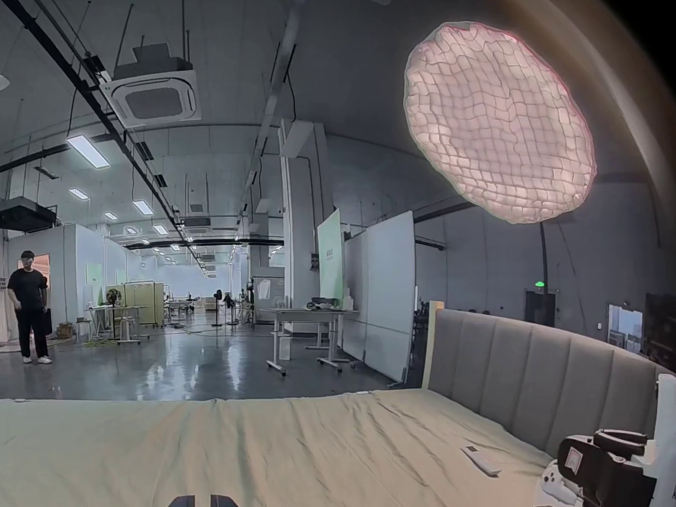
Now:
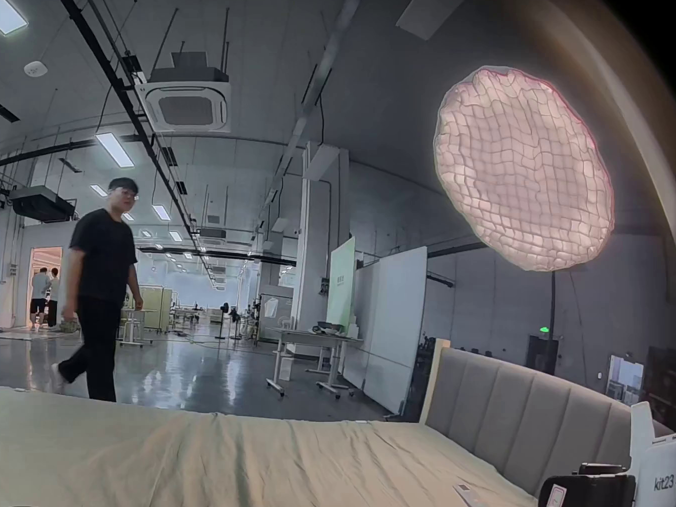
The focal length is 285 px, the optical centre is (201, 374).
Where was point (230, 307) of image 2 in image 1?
[223, 294]
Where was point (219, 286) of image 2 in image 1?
[210, 274]
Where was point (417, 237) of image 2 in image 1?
[402, 203]
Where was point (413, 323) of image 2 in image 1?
[407, 290]
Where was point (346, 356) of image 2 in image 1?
[344, 329]
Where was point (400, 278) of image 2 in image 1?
[389, 245]
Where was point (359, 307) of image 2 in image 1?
[351, 279]
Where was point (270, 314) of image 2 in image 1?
[264, 296]
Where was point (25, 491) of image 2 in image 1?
[31, 498]
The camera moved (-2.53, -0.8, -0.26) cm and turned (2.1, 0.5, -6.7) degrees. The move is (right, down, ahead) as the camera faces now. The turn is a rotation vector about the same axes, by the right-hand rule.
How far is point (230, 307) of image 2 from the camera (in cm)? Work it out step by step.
In image 1: (223, 294)
Lens distortion: small
Without the rotation = (223, 294) rotated by (-2.1, -0.5, 6.7) degrees = (229, 308)
Disparity in x = 229 - 230 = -1 px, too small to triangulate
Estimated depth ~ 679.2 cm
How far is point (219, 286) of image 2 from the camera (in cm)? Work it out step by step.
In image 1: (210, 274)
Lens distortion: small
Without the rotation = (210, 274) rotated by (-2.1, -0.5, 6.7) degrees = (218, 287)
Disparity in x = 218 - 219 = -1 px, too small to triangulate
Estimated depth ~ 689.3 cm
